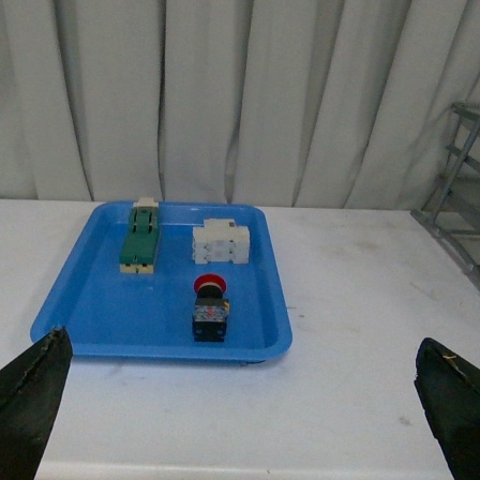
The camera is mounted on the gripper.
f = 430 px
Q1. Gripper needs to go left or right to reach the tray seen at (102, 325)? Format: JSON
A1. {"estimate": "left"}

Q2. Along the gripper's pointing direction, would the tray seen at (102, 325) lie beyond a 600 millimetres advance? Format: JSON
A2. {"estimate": false}

